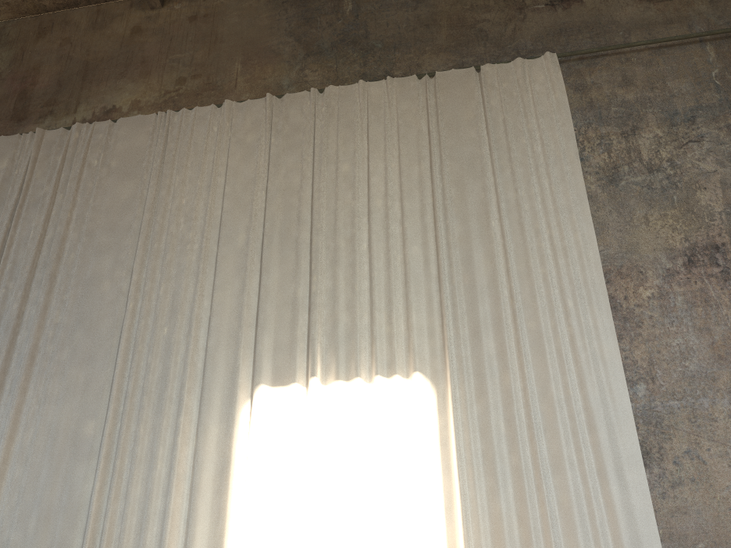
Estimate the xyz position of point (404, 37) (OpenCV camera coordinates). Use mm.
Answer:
(531, -3147, 9798)

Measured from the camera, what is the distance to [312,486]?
6.09m

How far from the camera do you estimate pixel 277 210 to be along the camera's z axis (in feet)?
26.8

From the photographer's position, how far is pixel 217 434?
664 centimetres

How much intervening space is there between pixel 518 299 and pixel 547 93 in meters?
2.89

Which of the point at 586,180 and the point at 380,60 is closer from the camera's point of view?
the point at 586,180

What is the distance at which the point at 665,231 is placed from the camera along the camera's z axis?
7.33 metres

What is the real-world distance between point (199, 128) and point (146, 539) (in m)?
5.33

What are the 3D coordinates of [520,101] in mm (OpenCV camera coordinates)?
(1850, -2038, 8577)

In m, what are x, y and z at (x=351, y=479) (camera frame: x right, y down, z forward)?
(-0.13, 1.89, 6.14)

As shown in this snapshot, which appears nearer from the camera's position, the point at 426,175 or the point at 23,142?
the point at 426,175

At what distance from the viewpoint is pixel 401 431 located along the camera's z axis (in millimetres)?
6337

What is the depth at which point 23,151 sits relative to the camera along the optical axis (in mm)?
9550

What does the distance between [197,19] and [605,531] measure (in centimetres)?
916

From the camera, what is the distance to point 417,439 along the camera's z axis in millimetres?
6237

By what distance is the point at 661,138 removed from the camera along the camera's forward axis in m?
8.06

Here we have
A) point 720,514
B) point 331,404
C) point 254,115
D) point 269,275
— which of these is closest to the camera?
point 720,514

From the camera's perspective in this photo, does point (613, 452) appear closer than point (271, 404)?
Yes

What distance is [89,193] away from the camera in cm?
890

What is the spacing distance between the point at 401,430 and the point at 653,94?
5.14m

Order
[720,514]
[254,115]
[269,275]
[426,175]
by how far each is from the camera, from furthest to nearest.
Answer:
1. [254,115]
2. [426,175]
3. [269,275]
4. [720,514]

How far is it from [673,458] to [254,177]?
559 cm

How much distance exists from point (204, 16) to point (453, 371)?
7187mm
